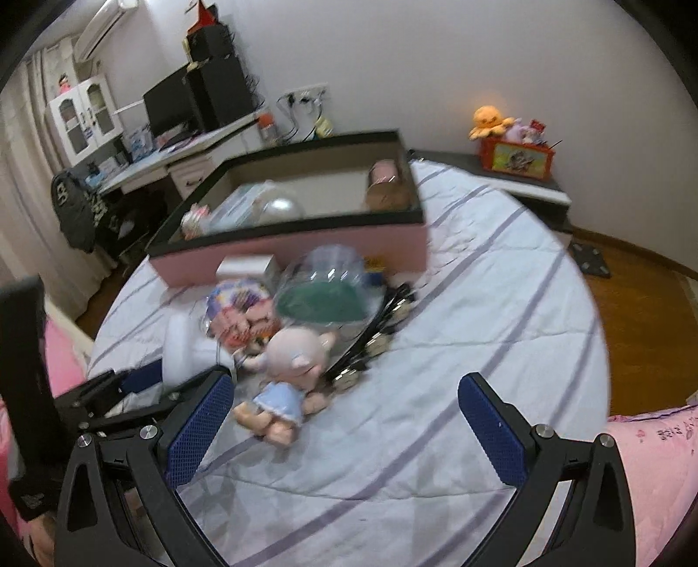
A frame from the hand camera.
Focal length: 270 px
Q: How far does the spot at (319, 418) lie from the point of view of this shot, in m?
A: 0.152 m
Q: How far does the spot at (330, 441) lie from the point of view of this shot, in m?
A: 0.141 m
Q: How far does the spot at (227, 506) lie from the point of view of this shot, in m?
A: 0.117 m
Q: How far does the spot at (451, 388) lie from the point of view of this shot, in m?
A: 0.149 m
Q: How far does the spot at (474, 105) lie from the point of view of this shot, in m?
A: 0.893 m
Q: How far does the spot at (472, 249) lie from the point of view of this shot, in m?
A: 0.222 m
